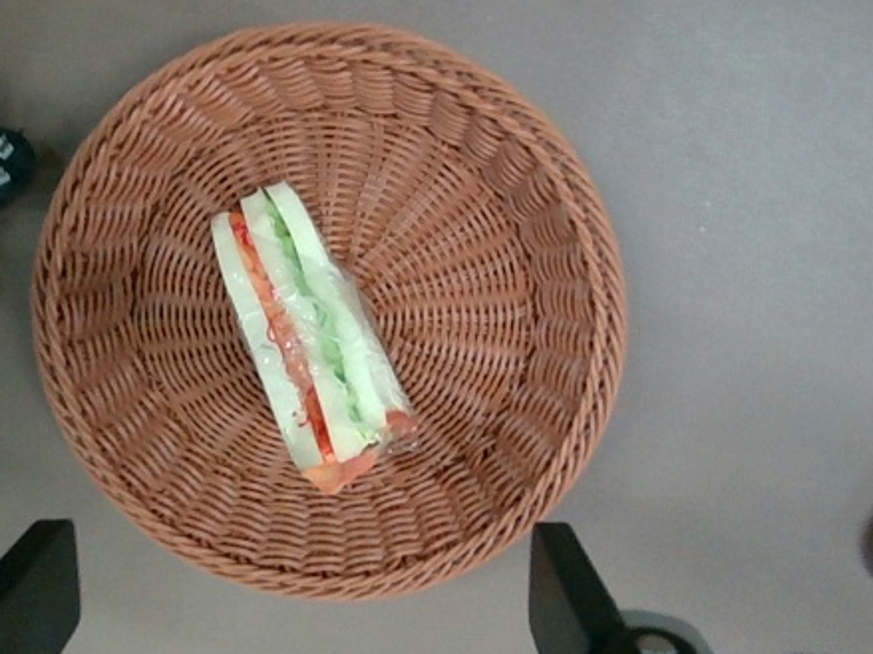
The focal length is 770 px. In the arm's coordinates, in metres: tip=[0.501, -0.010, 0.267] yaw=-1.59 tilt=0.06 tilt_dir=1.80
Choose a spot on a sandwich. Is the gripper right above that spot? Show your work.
Sandwich: at (307, 358)
Going straight down, the gripper lands at: (361, 332)
Offset right in the picture ≈ -0.023 m
Offset up in the picture ≈ -0.009 m
Picture right, in the arm's axes = (cos(yaw), sin(yaw)) = (cos(-1.59), sin(-1.59)) = (-0.019, -1.000)
Picture up, in the arm's axes = (-sin(yaw), cos(yaw)) = (1.000, -0.019)
Move = offset right × picture right + offset up × picture up = -0.023 × (-0.019, -1.000) + (-0.009) × (1.000, -0.019) = (-0.009, 0.023) m
New position = tip + move = (0.501, -0.010) + (-0.009, 0.023) = (0.492, 0.013) m
Distance to move = √((-0.009)² + 0.023²) = 0.025 m
Lined up (within 0.02 m)? 0.025 ≥ 0.02, so no
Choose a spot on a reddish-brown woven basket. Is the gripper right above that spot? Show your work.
Reddish-brown woven basket: at (482, 197)
Going straight down, the gripper lands at: (361, 332)
Offset right in the picture ≈ 0.059 m
Offset up in the picture ≈ 0.054 m
Picture right, in the arm's axes = (cos(yaw), sin(yaw)) = (cos(-1.59), sin(-1.59)) = (-0.019, -1.000)
Picture up, in the arm's axes = (-sin(yaw), cos(yaw)) = (1.000, -0.019)
Move = offset right × picture right + offset up × picture up = 0.059 × (-0.019, -1.000) + 0.054 × (1.000, -0.019) = (0.053, -0.060) m
New position = tip + move = (0.501, -0.010) + (0.053, -0.060) = (0.554, -0.070) m
Distance to move = √(0.053² + (-0.060)²) = 0.080 m
Lined up (within 0.02 m)? 0.080 ≥ 0.02, so no
